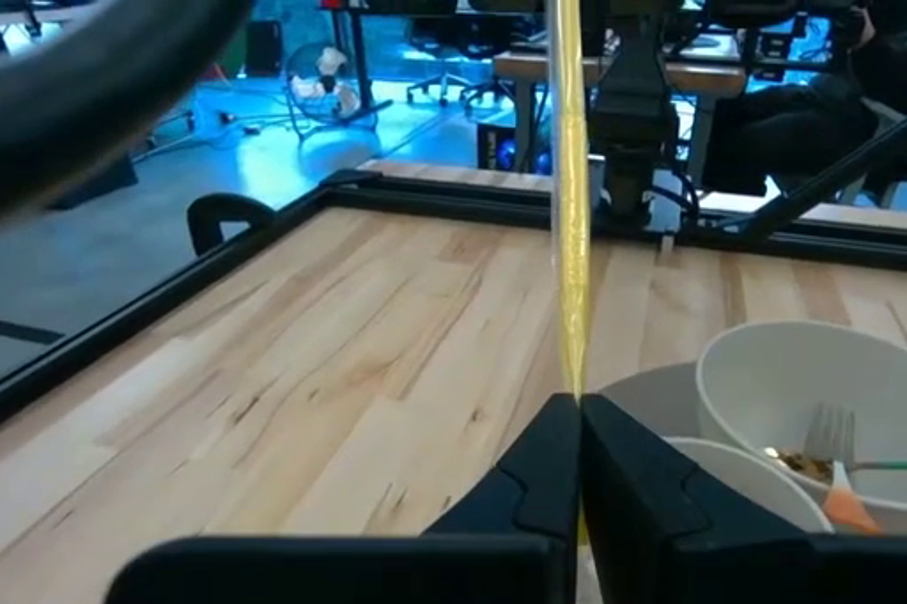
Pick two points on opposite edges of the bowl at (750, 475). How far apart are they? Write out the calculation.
Real span ~ 5.5 cm
Edge pixels: (688, 437), (827, 521)
Span in the image = sqrt((827 - 688)**2 + (521 - 437)**2) = 162 px
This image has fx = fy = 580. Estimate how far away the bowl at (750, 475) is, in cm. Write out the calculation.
Depth = focal length * real span / span in the image = 580 * 5.5 / 162 = 19.7 cm
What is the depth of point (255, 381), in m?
0.423
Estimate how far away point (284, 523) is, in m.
0.315
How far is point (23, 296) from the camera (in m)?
2.235
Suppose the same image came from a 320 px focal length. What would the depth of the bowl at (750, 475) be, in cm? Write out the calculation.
Depth = focal length * real span / span in the image = 320 * 5.5 / 162 = 10.9 cm
